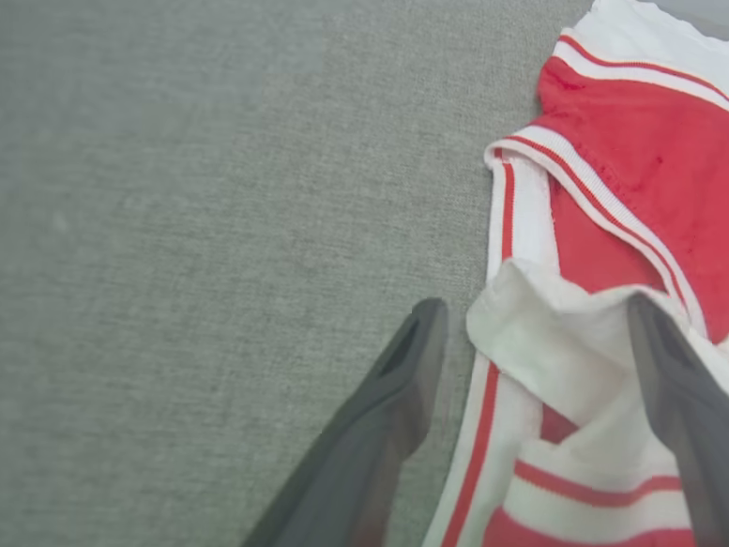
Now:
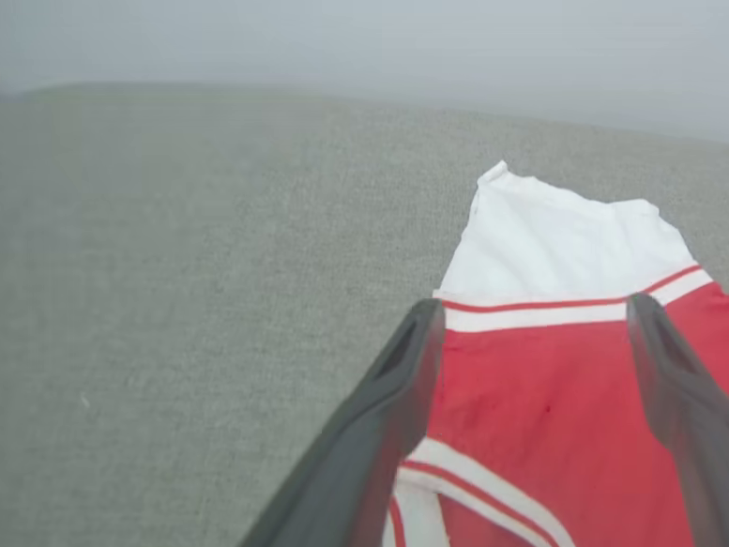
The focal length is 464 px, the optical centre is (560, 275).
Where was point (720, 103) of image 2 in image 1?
out of view
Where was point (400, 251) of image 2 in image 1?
[484, 100]
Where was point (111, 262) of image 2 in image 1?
[108, 54]
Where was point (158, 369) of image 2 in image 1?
[165, 193]
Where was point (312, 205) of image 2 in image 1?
[373, 28]
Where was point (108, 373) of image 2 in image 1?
[96, 190]
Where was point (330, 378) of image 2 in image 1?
[400, 238]
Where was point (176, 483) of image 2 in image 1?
[187, 346]
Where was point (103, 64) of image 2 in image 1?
out of view
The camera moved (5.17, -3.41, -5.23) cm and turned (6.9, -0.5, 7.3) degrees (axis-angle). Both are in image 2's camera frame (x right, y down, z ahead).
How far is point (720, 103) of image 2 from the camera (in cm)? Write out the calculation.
Match in image 1: out of view, so can't triangulate
Depth by eye ≈ 57.6 cm
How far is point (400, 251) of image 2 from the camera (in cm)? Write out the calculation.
Match in image 1: (484, 100)
Lens distortion: small
With the camera's turn undone = (484, 100) rotated by (-6.9, 0.5, -7.3) degrees = (473, 172)
Parallax in y = 172 - 251 = -79 px
Pixels from centre = 172 - 275 = -103 px
Depth = (focal length * move down - pixels from centre * move ahead) / parallax = (464 * (-3.41) - (-103) * (-5.23)) / (-79) = (-1582.24 - 538.69) / (-79) = -2120.93 / (-79) = 26.8 cm
